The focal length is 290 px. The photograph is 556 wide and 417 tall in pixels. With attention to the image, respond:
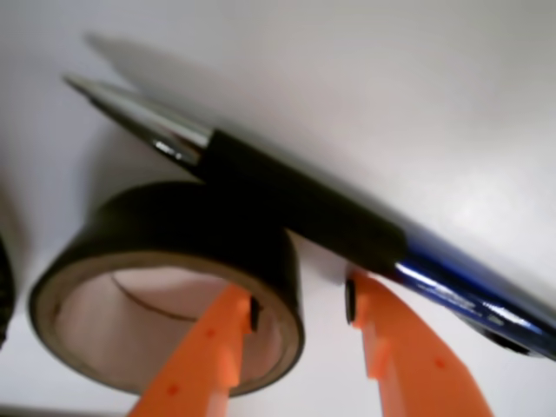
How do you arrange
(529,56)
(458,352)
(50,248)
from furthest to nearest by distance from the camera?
(458,352) → (50,248) → (529,56)

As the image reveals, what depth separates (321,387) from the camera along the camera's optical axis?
10.3 cm

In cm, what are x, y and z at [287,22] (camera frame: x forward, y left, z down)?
(4.0, 0.0, -2.6)

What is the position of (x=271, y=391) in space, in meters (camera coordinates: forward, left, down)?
(0.105, 0.006, 0.063)

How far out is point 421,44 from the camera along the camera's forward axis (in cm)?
4.2

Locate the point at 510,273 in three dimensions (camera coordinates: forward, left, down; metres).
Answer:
(0.070, -0.052, 0.014)

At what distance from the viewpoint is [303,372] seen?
9.6cm

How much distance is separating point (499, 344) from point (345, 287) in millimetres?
46

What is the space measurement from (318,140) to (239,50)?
0.059 ft

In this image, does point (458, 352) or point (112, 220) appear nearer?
point (112, 220)

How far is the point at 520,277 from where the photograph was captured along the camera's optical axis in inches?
2.78

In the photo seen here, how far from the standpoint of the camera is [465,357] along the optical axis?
93 mm

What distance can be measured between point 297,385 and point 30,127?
102 mm

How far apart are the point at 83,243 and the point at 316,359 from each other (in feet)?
0.238

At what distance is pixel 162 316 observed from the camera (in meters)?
0.078

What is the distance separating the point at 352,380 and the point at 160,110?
3.95 inches

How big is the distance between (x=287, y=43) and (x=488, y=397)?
0.139 m

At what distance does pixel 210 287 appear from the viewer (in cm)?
7.2

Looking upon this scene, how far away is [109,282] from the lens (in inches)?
2.74

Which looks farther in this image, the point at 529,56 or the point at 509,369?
the point at 509,369

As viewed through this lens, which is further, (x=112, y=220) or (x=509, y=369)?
(x=509, y=369)

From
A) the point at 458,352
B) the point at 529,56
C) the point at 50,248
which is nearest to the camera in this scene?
the point at 529,56

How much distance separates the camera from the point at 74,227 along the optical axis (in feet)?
0.198
